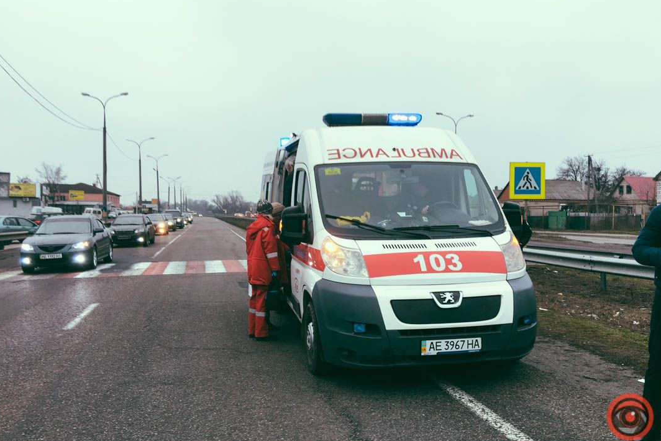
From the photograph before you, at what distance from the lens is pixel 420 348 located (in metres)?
4.51

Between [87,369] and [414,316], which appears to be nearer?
[414,316]

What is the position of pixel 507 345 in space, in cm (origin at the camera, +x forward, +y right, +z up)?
(465, 147, -104)

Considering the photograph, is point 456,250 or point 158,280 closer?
point 456,250

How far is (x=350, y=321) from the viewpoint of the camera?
15.1ft

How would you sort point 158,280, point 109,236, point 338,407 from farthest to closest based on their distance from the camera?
point 109,236 > point 158,280 > point 338,407

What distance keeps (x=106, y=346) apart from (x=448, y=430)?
4.24m

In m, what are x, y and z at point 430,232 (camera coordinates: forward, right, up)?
(5.16, 0.92, -0.11)

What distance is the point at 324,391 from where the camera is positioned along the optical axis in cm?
480

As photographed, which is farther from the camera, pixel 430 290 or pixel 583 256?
pixel 583 256

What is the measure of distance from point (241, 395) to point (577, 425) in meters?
2.61

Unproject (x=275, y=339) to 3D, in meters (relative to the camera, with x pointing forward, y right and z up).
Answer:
(6.83, -0.67, -1.45)

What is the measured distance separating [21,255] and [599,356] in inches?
542

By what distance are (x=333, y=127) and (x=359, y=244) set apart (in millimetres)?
2169

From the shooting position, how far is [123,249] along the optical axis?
24.3m

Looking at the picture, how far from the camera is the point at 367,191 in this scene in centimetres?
562

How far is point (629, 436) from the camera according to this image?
374cm

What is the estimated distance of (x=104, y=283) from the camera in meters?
12.2

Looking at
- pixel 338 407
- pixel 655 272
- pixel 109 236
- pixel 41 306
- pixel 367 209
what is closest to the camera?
pixel 655 272

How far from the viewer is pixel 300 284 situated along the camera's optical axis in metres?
5.81

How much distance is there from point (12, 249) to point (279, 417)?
83.1 feet

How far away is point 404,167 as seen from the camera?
5.87 m

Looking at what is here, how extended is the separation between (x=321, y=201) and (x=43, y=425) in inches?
118
